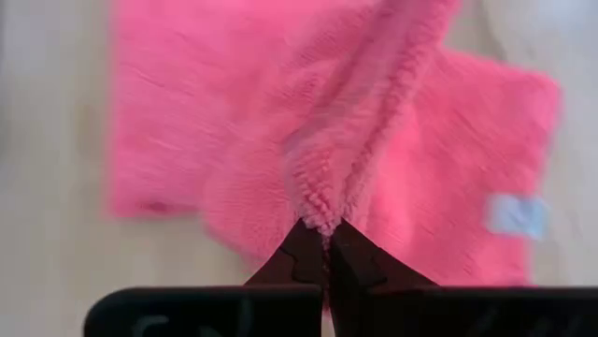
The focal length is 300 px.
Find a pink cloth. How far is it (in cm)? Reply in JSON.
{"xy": [300, 111], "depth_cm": 17.9}
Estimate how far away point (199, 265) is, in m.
0.173
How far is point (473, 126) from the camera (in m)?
0.181
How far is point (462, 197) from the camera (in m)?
0.174
